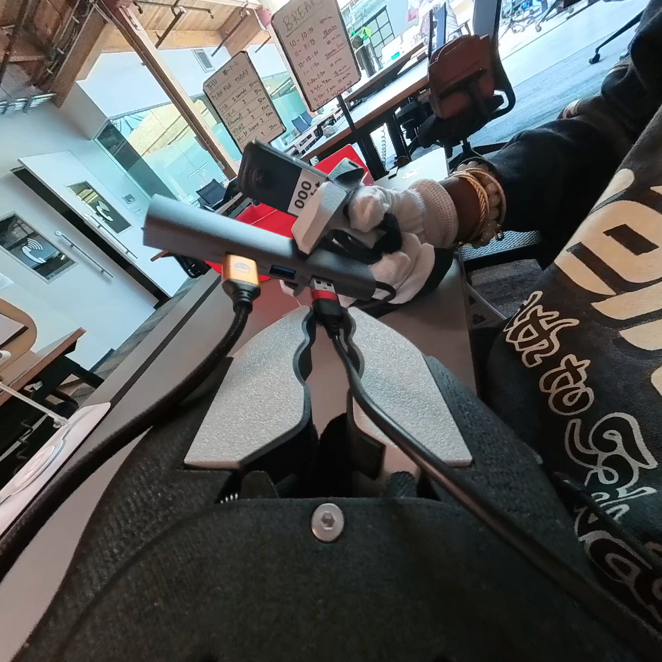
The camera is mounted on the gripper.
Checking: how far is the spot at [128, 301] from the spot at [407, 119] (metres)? 4.59 meters
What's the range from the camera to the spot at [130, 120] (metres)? 4.52 meters
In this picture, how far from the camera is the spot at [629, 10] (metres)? 2.62 meters
